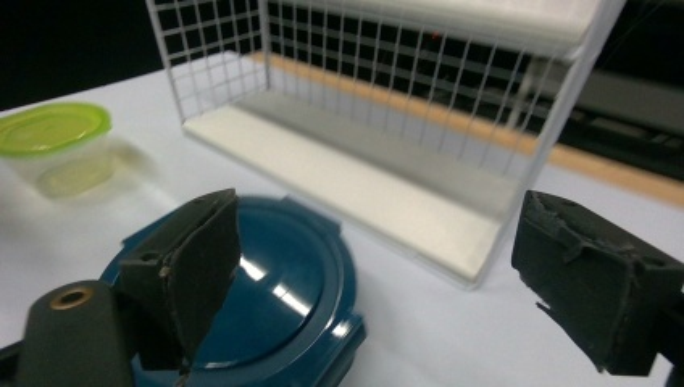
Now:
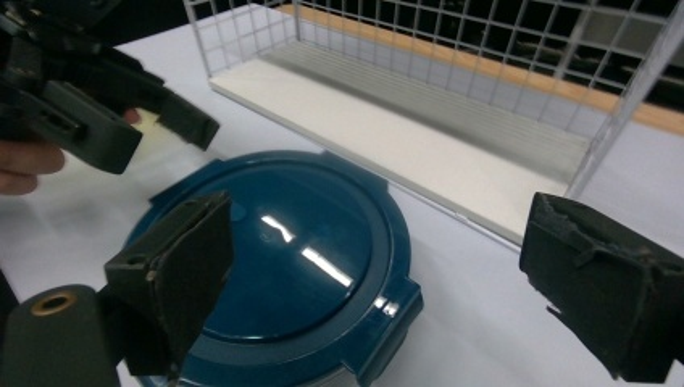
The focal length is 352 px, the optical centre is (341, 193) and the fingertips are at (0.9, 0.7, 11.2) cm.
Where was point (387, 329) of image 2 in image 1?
[332, 356]
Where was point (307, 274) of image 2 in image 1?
[266, 307]
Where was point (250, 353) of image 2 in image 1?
[210, 379]
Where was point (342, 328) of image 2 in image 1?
[294, 354]
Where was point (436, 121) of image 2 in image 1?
[390, 166]
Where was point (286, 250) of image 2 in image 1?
[249, 286]
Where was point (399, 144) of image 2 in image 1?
[357, 187]
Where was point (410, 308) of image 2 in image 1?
[353, 338]
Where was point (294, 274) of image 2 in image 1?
[254, 308]
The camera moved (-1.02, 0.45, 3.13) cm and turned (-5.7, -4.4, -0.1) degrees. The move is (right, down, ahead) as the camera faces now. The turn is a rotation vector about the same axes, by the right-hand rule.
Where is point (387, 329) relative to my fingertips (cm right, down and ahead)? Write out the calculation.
In image 1: (332, 356)
Lens distortion: small
Without the rotation = (332, 356) rotated by (5.7, 4.4, 0.1) degrees = (359, 315)
Shift in x = 359 - 387 = -28 px
Pixels from centre = 359 - 341 = 18 px
Depth = (focal length * move right - pixels from centre * move ahead) / shift = (352 * (-1.02) - 18 * 3.13) / (-28) = (-359.04 - 56.34) / (-28) = -415.38 / (-28) = 14.8 cm
Right of the camera = (x - centre x) * depth / focal length = (387 - 341) * 14.8 / 352 = 1.9 cm
Down from the camera = (y - centre y) * depth / focal length = (329 - 193) * 14.8 / 352 = 5.7 cm
Offset = (right, down, depth) - fingertips = (1.9, 5.7, 14.8) - (0.9, 0.7, 11.2) = (1.0, 5.0, 3.6) cm
Would closing now pinch that exact spot? no
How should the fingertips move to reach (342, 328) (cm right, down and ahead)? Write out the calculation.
In image 1: (294, 354)
Lens distortion: small
Without the rotation = (294, 354) rotated by (5.7, 4.4, 0.1) degrees = (322, 312)
Shift in x = 322 - 342 = -20 px
Pixels from centre = 322 - 341 = -19 px
Depth = (focal length * move right - pixels from centre * move ahead) / shift = (352 * (-1.02) - (-19) * 3.13) / (-20) = (-359.04 - (-59.47)) / (-20) = -299.57 / (-20) = 15.0 cm
Right of the camera = (x - centre x) * depth / focal length = (342 - 341) * 15.0 / 352 = 0.0 cm
Down from the camera = (y - centre y) * depth / focal length = (328 - 193) * 15.0 / 352 = 5.8 cm
Offset = (right, down, depth) - fingertips = (0.0, 5.8, 15.0) - (0.9, 0.7, 11.2) = (-0.9, 5.1, 3.8) cm
Would closing now pinch that exact spot? no
